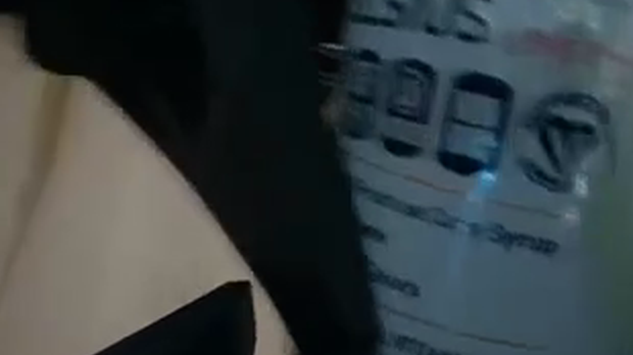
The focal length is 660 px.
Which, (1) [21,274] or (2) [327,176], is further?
(1) [21,274]

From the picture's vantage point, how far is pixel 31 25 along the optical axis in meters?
0.115

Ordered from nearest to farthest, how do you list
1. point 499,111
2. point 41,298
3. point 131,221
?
point 499,111
point 41,298
point 131,221

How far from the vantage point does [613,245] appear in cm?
7.8

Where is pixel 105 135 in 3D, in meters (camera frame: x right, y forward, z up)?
(-0.125, 0.425, 0.025)

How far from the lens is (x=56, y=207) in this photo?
364 millimetres

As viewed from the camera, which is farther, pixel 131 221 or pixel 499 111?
pixel 131 221

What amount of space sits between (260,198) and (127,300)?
10.67 inches

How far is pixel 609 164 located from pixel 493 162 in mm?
14

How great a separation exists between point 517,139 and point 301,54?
0.031 m

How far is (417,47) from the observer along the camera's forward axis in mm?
80

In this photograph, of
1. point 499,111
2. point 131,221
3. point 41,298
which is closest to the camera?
point 499,111

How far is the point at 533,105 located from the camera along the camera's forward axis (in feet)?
0.244

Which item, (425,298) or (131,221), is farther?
(131,221)

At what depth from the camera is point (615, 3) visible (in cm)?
7.2

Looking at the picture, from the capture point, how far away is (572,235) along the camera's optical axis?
0.077 metres

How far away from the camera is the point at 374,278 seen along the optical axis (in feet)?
0.279

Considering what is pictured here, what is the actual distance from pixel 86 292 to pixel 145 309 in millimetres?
28

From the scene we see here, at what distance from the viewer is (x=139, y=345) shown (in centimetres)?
8.2

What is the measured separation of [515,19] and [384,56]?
0.017m

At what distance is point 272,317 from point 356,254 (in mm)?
292

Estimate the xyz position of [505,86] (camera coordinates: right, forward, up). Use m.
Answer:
(0.022, 0.075, 0.011)

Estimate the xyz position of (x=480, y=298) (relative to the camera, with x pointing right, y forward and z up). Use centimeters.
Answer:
(2.0, 7.9, -1.5)
